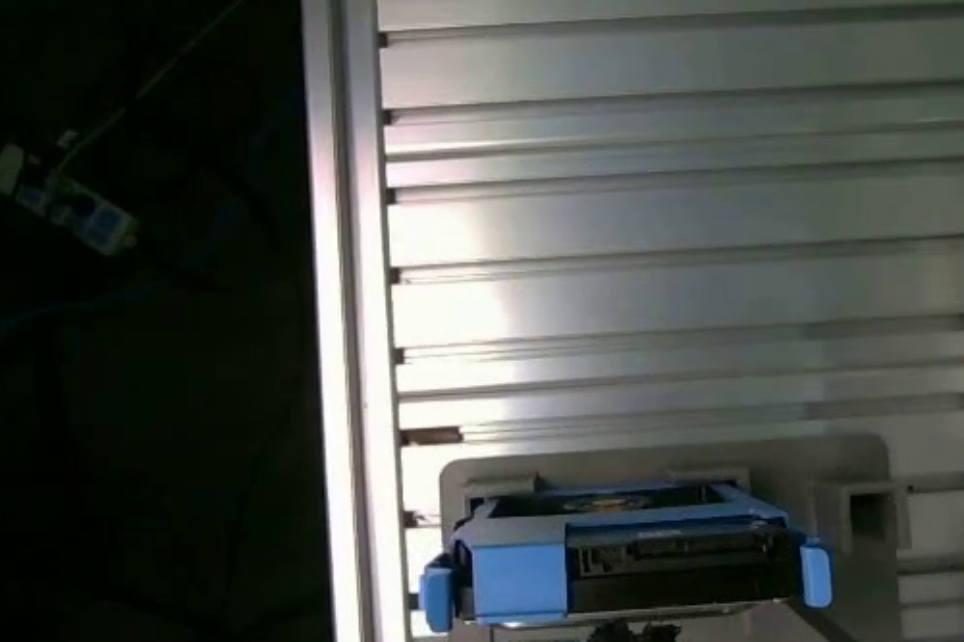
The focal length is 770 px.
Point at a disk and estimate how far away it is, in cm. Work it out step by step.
Position in the image: (625, 554)
Edge pixels: (427, 565), (811, 538)
Size in pixels = √((811 − 427)² + (565 − 538)²) = 385 px
True size ≈ 11.2 cm
Distance from the camera = focal length × true size / size in pixels = 770 × 11.2 / 385 = 22.4 cm
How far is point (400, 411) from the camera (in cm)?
37.3
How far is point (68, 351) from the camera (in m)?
1.168
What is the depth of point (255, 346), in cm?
118.6
